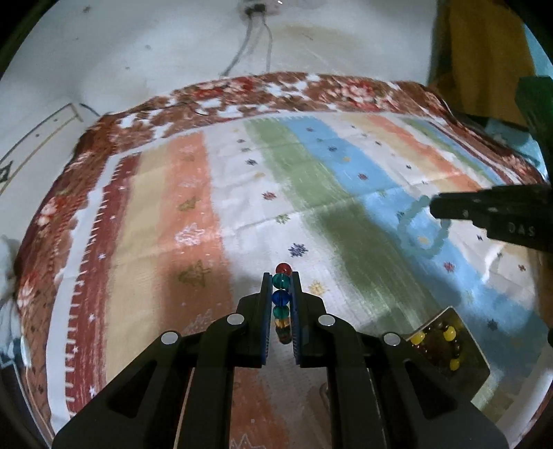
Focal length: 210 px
Q: Which of the two, the spot at [291, 399] or the spot at [371, 87], is further from the camera?
A: the spot at [371, 87]
Q: I'd like the distance from the camera to the spot at [189, 297]. No need to be exact.
A: 22 centimetres
Q: How far back from the lens is the spot at [232, 307]? No need to be exact.
A: 21 centimetres
Q: Which one is less deep in the scene, the spot at [203, 197] or the spot at [429, 105]?
A: the spot at [203, 197]
Q: distance camera the spot at [446, 289]
No need to be exact.
A: 22 centimetres
